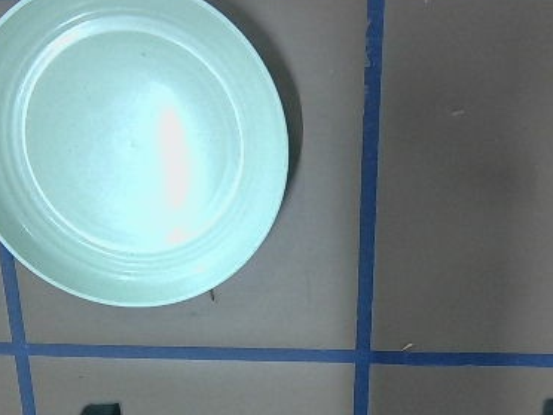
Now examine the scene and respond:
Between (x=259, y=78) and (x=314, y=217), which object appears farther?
(x=314, y=217)

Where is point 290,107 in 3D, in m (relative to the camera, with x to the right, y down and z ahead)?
(0.009, -0.060, 0.424)

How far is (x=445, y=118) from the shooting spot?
41.9 centimetres

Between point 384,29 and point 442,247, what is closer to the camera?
point 384,29

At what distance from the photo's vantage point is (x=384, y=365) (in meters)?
0.466

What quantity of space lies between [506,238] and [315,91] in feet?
0.494

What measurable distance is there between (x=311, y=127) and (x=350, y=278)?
10.2 centimetres

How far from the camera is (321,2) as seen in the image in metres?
0.407

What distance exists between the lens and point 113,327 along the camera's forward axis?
0.474 m

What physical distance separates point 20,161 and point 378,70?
22.7cm

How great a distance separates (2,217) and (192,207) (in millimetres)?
118

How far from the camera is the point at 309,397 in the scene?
1.564 ft

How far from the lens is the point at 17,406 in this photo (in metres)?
0.498

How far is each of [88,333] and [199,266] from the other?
10.2cm

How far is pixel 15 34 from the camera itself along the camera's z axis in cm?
40.8

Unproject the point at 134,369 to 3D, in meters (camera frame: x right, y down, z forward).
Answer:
(-0.099, 0.113, 0.482)

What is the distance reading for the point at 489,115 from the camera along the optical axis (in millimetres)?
416

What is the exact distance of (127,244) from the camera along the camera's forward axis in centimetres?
44.8

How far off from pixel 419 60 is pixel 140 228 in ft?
0.658

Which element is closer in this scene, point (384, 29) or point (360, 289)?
point (384, 29)

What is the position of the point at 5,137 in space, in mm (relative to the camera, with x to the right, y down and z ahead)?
(-167, -43, 431)
